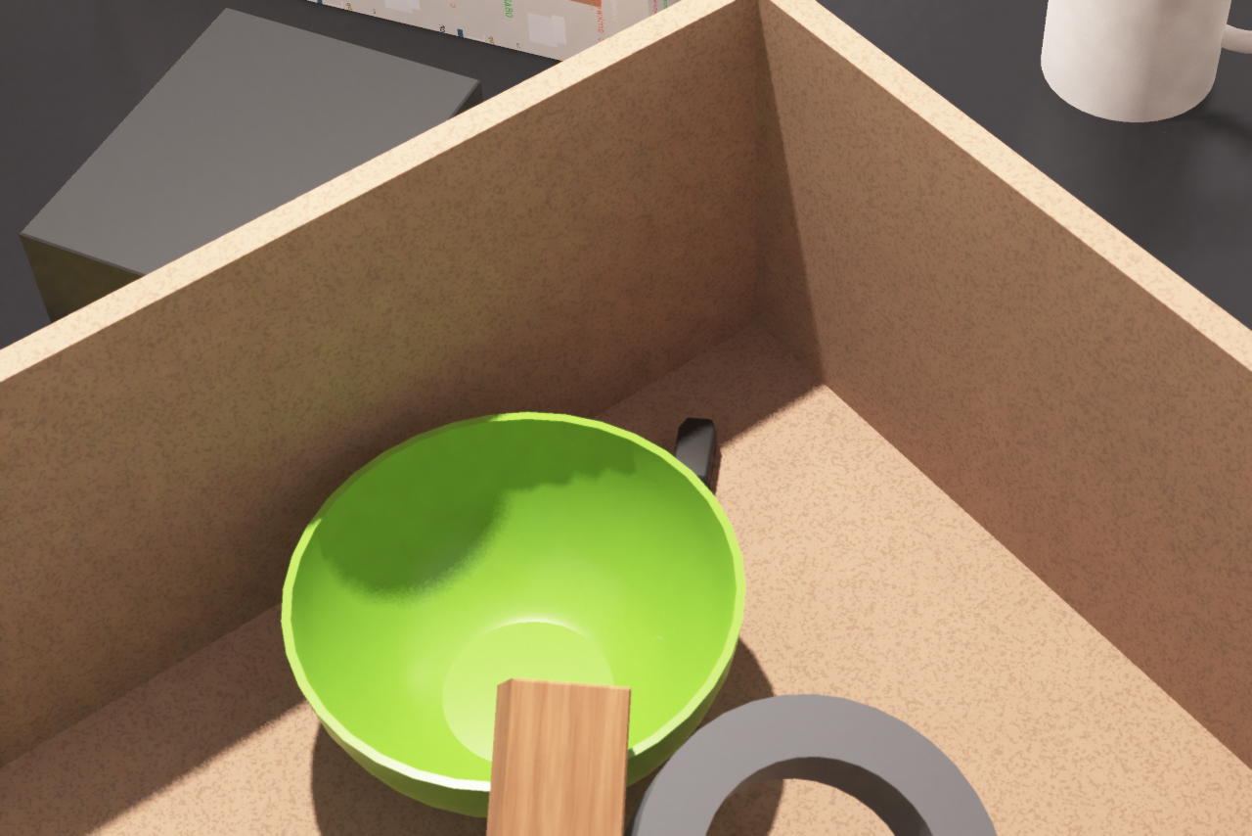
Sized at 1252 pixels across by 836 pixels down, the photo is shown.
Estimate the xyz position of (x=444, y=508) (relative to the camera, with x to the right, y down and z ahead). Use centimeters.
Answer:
(-6.5, 3.2, 76.6)

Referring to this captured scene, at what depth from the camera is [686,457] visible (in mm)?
804

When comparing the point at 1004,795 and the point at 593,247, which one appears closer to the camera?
the point at 1004,795

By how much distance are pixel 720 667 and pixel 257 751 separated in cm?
17.4

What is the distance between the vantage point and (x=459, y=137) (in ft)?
2.29

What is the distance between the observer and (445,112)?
87.7cm

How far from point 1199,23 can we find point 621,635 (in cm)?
37.0

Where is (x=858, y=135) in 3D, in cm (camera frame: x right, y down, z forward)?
(7.9, -9.6, 73.1)

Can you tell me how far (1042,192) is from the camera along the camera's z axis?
2.191 ft

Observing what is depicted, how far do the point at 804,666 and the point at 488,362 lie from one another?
156mm

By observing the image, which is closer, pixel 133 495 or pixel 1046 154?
pixel 133 495

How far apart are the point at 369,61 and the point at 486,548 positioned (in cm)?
24.0

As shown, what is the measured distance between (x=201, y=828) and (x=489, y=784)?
126mm

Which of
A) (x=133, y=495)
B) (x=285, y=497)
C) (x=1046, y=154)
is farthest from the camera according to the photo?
(x=1046, y=154)

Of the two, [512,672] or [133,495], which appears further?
[512,672]

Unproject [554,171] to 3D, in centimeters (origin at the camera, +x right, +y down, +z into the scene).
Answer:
(-2.4, -8.4, 73.2)

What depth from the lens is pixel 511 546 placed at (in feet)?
2.54

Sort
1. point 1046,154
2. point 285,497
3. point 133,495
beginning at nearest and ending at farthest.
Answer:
1. point 133,495
2. point 285,497
3. point 1046,154

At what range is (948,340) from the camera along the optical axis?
0.75 meters

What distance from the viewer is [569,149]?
0.73 metres

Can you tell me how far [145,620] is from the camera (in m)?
0.74

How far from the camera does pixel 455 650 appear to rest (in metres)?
0.76

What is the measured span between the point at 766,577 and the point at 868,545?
4.0cm
